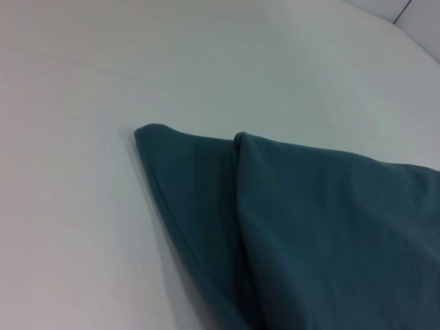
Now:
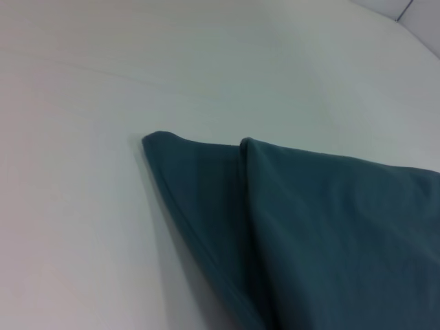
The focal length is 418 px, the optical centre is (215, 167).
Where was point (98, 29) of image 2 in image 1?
[91, 21]
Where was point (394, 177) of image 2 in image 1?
[394, 175]
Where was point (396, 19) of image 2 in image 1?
[393, 21]
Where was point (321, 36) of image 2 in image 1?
[318, 36]
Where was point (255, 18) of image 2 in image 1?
[252, 16]
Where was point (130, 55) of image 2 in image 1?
[123, 48]
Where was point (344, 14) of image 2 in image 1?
[341, 14]
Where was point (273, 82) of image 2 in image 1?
[271, 78]
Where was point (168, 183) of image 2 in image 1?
[161, 177]
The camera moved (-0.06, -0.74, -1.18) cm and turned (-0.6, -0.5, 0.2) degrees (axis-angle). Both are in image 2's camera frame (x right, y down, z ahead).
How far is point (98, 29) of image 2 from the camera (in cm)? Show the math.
Same point in image 1: (91, 21)
Lens distortion: small
Corrected for the turn = (91, 21) rotated by (0.6, 0.5, -0.2) degrees = (94, 17)
Shift in y = 17 − 29 = -12 px
Pixels from centre = 17 − 167 = -150 px
Depth = (focal length × move down − pixels from centre × move ahead) ÷ shift = (418 × (-0.74) − (-150) × (-1.18)) ÷ (-12) = (-309.32 − 177) ÷ (-12) = -486.32 ÷ (-12) = 40.5 cm
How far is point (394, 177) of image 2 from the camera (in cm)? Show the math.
Same point in image 1: (394, 175)
Lens distortion: small
Corrected for the turn = (394, 175) rotated by (0.6, 0.5, -0.2) degrees = (398, 170)
Shift in y = 170 − 177 = -7 px, too small to triangulate
Estimated depth ≈ 42.8 cm
